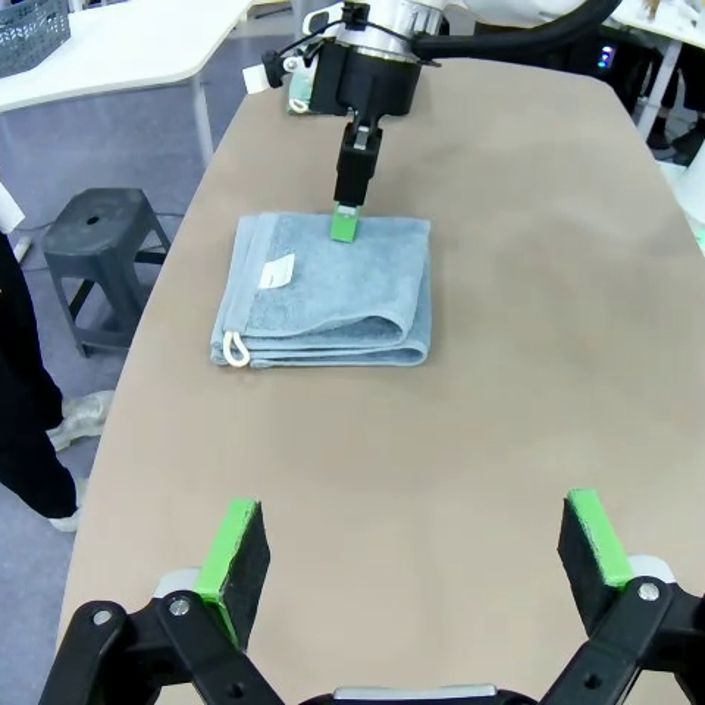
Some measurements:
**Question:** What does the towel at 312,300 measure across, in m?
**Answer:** About 0.189m

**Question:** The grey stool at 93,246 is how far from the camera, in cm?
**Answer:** About 113.3cm

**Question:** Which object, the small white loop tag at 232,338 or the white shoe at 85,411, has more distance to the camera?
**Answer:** The white shoe

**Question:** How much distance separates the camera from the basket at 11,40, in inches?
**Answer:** About 28.8in

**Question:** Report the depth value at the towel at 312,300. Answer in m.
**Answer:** About 0.460m

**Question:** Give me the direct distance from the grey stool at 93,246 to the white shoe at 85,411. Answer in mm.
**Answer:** About 447mm

